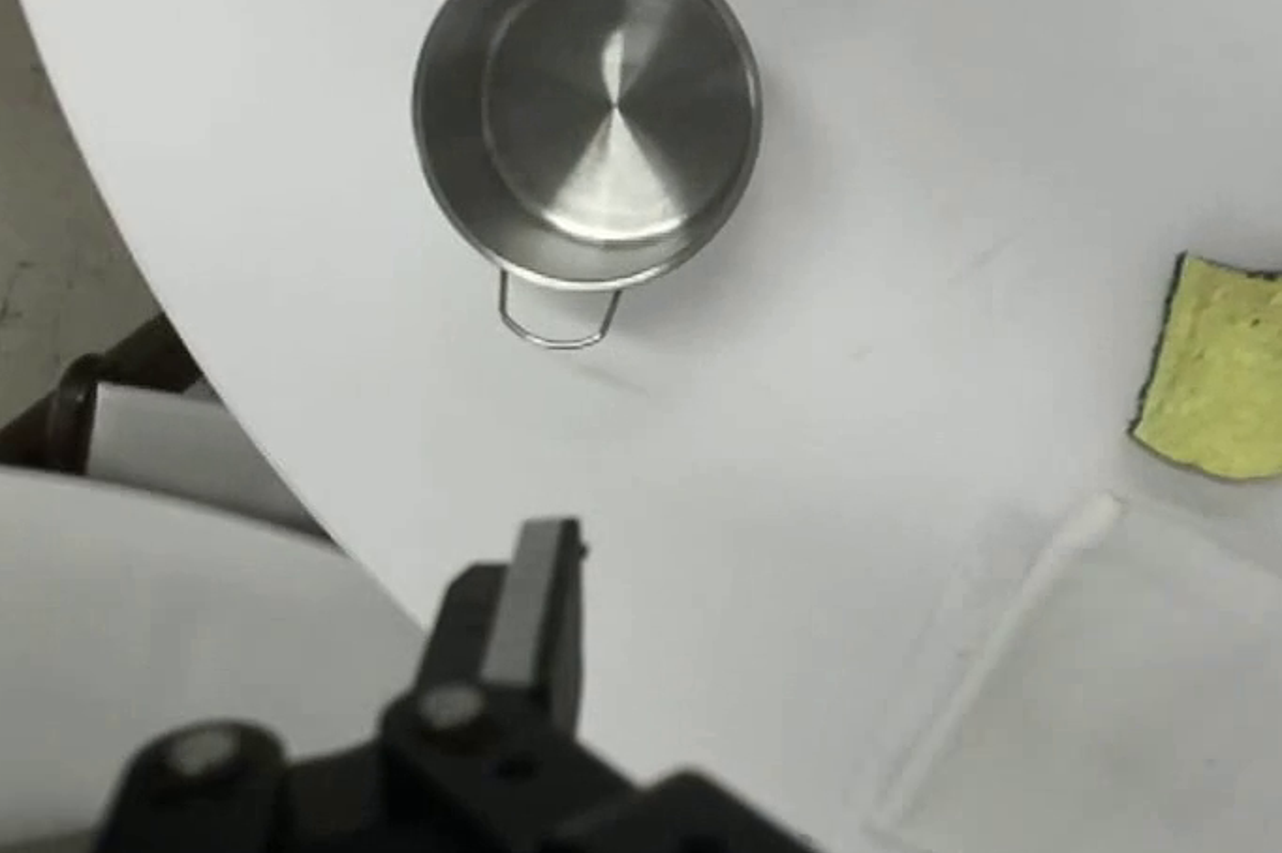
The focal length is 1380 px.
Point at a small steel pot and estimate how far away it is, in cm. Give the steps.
Position in the image: (589, 115)
Edges: (430, 191), (736, 15)
Size in pixels = √((736 - 430)² + (191 - 15)²) = 353 px
Real size ≈ 10.5 cm
Depth = focal length × real size / size in pixels = 1380 × 10.5 / 353 = 41.0 cm
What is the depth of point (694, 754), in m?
0.500
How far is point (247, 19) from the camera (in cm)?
44.1
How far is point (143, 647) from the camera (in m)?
0.663
